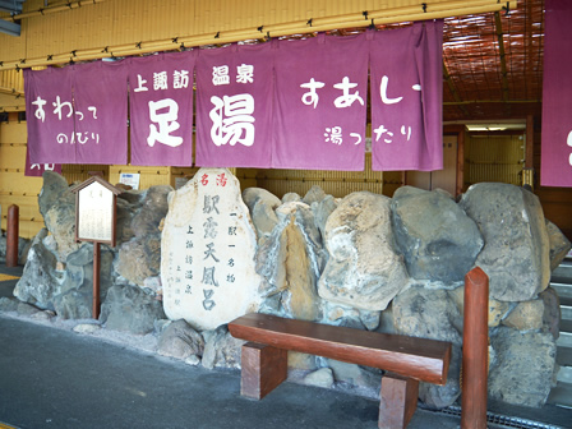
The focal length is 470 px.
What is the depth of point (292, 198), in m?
6.176
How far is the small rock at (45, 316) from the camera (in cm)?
714.5
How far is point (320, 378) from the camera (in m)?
5.086
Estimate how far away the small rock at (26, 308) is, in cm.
733.6
